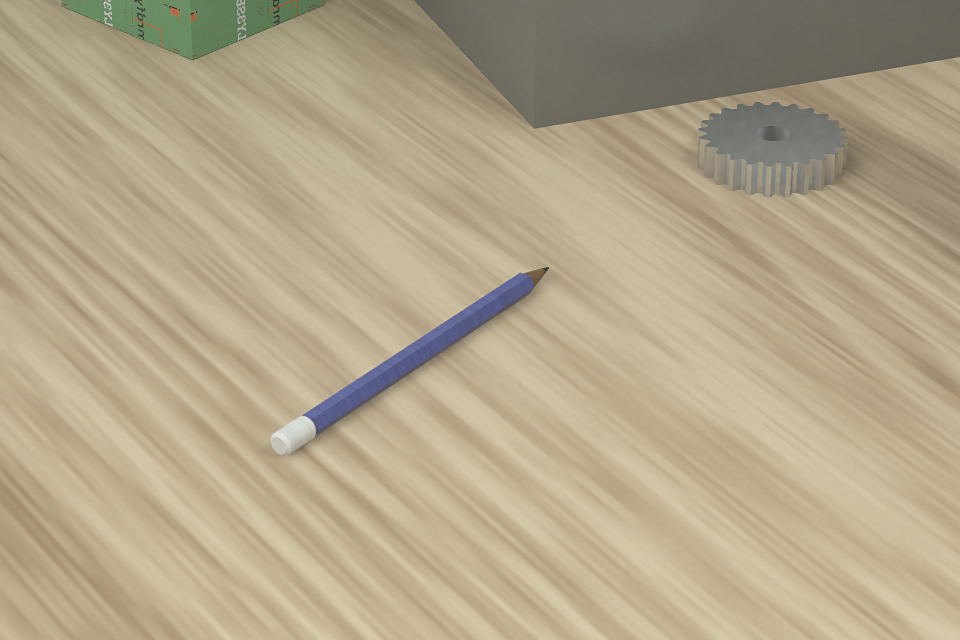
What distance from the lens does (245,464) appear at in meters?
0.900

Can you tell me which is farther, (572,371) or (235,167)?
(235,167)

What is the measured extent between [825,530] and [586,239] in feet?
0.598

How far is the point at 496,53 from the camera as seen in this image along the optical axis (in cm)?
111.5

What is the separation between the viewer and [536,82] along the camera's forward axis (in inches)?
42.69

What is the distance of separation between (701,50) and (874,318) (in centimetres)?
16.4

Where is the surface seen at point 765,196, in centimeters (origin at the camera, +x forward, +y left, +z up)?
(104.8, -9.5, 4.1)

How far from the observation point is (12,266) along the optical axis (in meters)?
1.003

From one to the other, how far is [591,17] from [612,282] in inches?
4.92

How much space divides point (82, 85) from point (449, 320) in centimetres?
22.5

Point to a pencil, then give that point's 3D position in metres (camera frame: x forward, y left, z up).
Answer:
(403, 363), at (0.939, 0.023, -0.013)

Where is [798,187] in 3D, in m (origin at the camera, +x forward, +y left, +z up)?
(1.049, -0.106, 0.044)

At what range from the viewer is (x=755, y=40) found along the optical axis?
1.110 meters

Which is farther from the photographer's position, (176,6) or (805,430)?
(176,6)

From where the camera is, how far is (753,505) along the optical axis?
0.882 meters

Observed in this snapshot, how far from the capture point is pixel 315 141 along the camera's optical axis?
1.083 metres

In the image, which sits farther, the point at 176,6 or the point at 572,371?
the point at 176,6

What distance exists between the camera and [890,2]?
112.4 cm
